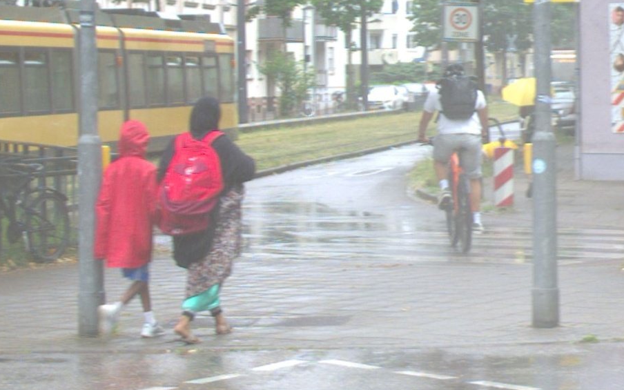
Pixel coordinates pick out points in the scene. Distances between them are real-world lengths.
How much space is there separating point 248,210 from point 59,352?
1.47m

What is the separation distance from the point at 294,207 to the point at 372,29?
124cm

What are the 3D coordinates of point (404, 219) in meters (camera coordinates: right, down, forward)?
(0.59, 0.16, 15.21)

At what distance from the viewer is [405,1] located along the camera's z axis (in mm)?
15174

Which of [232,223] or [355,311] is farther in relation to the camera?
[355,311]

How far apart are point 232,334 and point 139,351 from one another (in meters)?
0.91

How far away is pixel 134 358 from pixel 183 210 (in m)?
0.95

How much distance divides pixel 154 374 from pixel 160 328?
877mm

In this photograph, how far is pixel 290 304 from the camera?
1748 cm

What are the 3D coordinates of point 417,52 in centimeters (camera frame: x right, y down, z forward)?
(68, -91, 1512)

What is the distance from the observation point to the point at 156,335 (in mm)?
15104

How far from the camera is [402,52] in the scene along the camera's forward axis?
15.1 m

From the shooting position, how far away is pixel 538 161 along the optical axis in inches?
1180

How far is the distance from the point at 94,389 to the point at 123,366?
2554 millimetres

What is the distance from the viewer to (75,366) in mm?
13563

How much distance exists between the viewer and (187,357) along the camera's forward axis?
14679mm

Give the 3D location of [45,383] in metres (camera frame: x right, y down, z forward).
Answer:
(-1.42, 1.00, 12.76)

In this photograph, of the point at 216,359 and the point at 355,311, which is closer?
the point at 216,359

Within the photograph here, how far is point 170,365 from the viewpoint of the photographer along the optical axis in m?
14.8

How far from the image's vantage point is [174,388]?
483 inches
